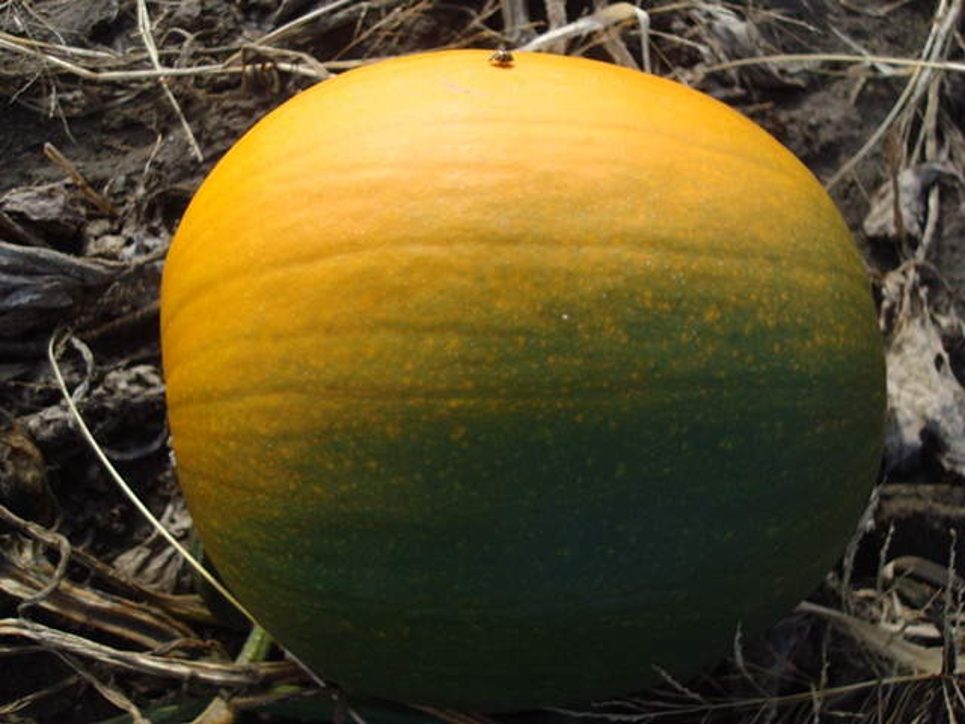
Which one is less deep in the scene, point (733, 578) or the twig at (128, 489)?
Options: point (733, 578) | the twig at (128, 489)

point (733, 578)

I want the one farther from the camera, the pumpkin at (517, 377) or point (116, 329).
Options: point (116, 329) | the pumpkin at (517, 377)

point (116, 329)

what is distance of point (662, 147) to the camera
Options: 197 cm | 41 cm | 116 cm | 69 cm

41 cm

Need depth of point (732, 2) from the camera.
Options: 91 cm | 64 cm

64 cm

